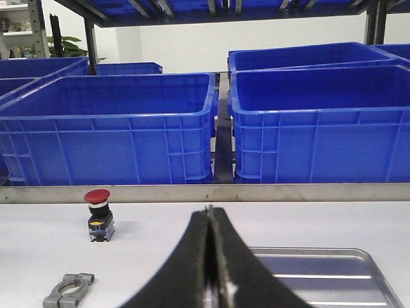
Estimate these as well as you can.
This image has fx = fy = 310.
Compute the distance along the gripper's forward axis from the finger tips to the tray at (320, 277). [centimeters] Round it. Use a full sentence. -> Moving straight along its axis, the tool tip reaches the level of the tray at (320, 277) after 22 centimeters.
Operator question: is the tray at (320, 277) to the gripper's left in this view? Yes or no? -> no
